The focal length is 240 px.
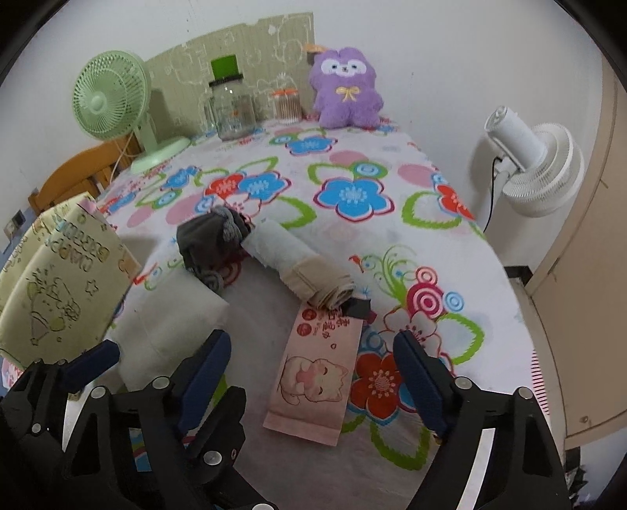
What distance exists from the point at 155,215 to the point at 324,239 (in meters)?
0.231

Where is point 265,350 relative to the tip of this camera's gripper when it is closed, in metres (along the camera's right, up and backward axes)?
(-0.029, -0.013, -0.010)

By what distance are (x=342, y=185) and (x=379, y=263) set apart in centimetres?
11.8

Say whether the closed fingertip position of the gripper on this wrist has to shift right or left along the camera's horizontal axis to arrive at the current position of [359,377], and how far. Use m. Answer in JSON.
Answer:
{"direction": "right", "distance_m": 0.026}

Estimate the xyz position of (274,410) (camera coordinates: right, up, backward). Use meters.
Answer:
(-0.020, -0.074, -0.110)

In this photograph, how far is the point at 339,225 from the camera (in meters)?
0.207

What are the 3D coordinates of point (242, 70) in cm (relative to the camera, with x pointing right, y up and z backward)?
(-16.6, 47.6, -41.5)

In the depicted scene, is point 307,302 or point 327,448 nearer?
point 327,448

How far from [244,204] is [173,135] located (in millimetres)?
531

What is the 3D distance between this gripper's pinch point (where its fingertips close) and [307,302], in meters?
0.026

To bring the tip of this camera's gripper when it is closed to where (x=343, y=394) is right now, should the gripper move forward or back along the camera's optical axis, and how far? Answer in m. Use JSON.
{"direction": "back", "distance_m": 0.019}

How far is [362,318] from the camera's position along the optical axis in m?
0.138

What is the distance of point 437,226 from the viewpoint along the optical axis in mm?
196

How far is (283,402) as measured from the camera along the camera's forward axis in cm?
11.2

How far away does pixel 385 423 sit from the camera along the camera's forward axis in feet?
0.338

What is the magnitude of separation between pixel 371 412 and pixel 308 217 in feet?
0.553

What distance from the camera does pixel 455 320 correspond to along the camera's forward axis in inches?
5.36

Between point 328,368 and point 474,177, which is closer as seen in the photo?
point 328,368

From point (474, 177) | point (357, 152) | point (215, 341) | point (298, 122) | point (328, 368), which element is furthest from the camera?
point (474, 177)

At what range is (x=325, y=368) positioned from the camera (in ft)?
0.392

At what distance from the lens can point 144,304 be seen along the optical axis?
14.3 centimetres

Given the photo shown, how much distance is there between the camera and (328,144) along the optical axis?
343mm

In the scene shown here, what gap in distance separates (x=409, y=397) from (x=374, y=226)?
142 mm

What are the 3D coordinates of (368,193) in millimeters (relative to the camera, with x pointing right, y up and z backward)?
(59, 78, -238)

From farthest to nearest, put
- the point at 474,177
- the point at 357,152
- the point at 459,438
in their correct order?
the point at 474,177
the point at 357,152
the point at 459,438

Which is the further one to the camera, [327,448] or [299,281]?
[299,281]

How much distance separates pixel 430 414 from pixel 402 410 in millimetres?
50
